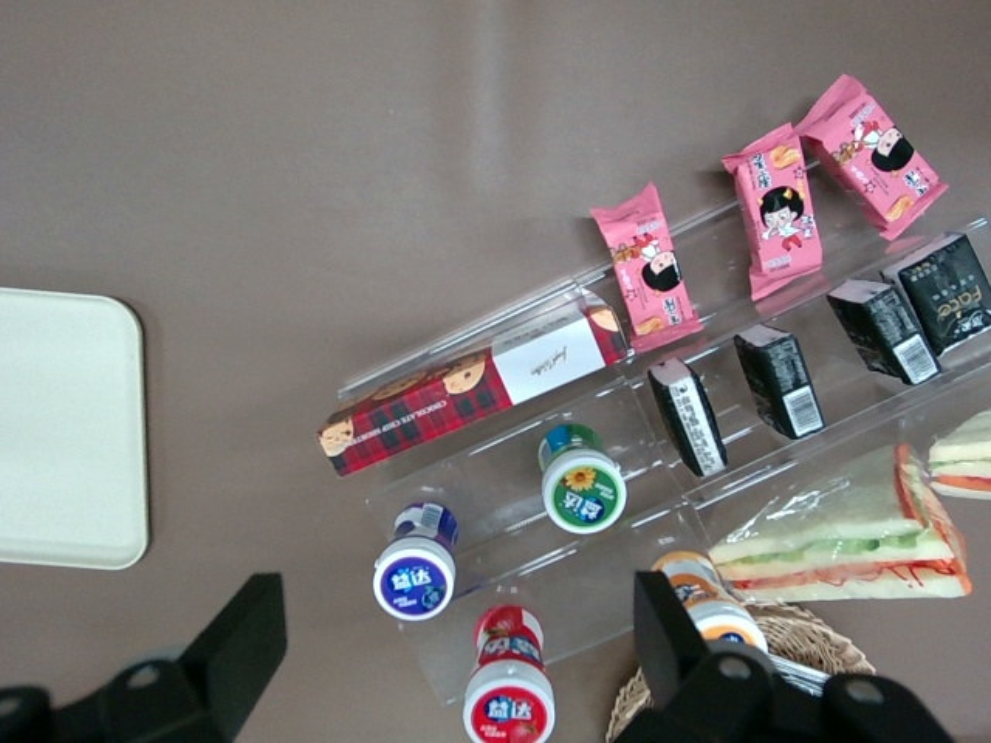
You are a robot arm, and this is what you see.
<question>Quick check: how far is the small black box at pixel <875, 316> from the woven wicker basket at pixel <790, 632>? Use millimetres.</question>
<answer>337 mm</answer>
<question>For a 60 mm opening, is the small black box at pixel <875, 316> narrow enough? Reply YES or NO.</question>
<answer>YES</answer>
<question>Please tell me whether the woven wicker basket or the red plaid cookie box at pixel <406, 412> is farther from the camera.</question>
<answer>the woven wicker basket</answer>
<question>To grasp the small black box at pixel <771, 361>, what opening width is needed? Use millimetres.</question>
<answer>41 mm</answer>
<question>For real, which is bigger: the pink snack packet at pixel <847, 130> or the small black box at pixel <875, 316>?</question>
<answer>the pink snack packet</answer>
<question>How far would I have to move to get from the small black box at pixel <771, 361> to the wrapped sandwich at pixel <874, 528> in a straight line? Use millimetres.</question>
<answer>122 mm</answer>
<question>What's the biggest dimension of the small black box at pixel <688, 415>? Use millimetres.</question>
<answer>86 mm</answer>
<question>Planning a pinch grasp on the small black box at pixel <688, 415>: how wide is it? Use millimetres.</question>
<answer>32 mm</answer>
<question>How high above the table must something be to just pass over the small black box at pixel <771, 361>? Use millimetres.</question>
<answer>147 mm</answer>
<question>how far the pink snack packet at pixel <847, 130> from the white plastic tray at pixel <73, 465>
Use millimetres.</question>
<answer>734 mm</answer>
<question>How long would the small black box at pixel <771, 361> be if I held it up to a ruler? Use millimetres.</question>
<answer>82 mm</answer>
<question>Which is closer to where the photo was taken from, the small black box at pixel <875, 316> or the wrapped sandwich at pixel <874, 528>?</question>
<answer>the wrapped sandwich</answer>
